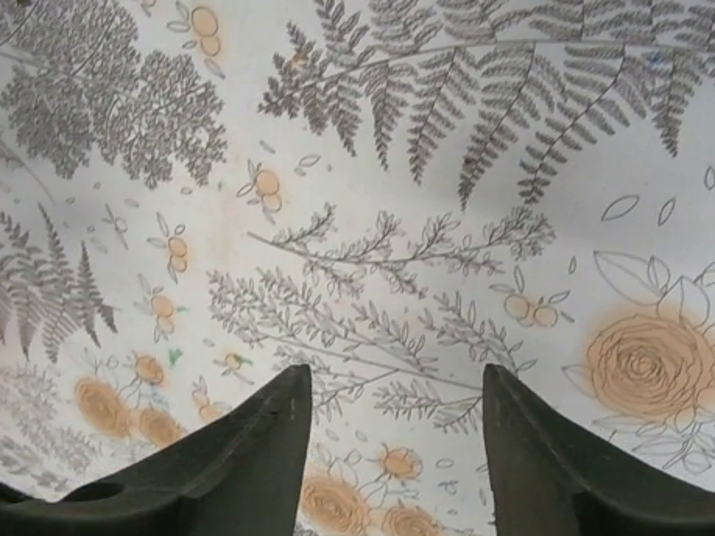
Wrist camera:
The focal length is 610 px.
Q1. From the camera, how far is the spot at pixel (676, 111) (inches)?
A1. 6.6 in

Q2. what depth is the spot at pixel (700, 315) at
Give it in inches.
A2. 7.3 in

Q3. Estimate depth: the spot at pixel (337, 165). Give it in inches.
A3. 8.8 in

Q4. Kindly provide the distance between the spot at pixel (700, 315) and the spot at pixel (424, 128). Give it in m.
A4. 0.107 m

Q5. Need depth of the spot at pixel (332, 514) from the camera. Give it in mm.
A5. 303 mm

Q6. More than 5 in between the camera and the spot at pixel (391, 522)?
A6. Yes

